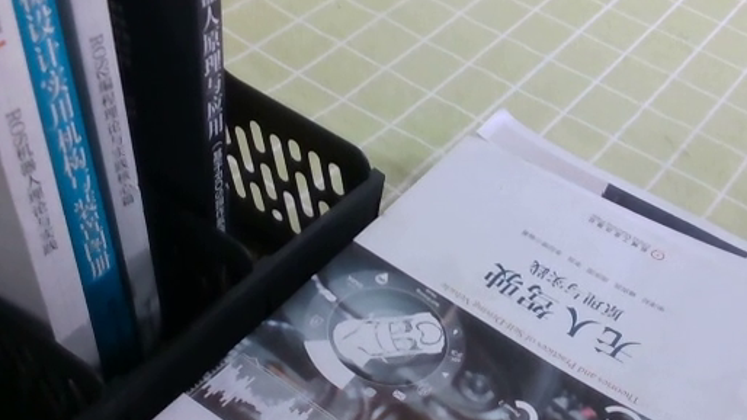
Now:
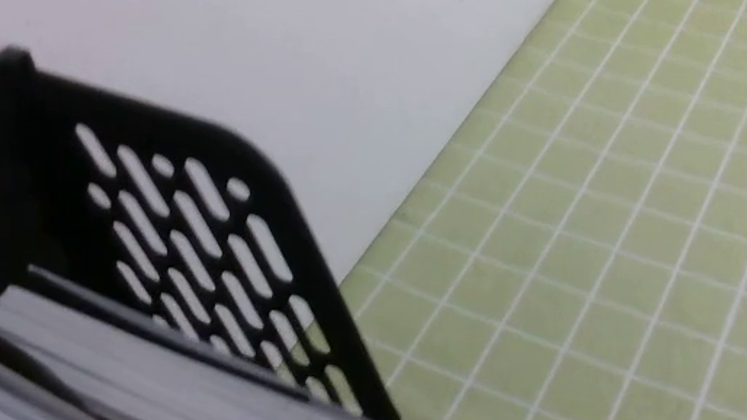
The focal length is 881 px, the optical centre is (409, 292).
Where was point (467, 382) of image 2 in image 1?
[296, 73]
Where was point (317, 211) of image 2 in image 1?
out of view
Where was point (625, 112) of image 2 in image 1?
out of view
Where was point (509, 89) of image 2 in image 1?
out of view
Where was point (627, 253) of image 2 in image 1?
[470, 19]
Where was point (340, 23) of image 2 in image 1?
out of view
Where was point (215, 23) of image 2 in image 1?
out of view
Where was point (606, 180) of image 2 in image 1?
out of view
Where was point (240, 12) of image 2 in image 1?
out of view
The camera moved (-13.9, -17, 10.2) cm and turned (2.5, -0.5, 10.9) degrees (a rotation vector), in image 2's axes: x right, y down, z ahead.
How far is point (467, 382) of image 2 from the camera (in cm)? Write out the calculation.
Same point in image 1: (296, 73)
Lens distortion: small
Corrected for the turn = (296, 73) rotated by (-2.5, 0.5, -10.9) degrees = (269, 138)
Shift in y = 138 - 382 = -244 px
Pixels from centre = 138 - 292 = -154 px
Depth = (focal length * move down - pixels from centre * move ahead) / shift = (881 * (-17) - (-154) * 10.2) / (-244) = (-14977 - (-1570.8)) / (-244) = -13406.2 / (-244) = 54.9 cm
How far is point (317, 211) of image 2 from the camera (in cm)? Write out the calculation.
Same point in image 1: out of view, so can't triangulate
Depth: about 53.8 cm
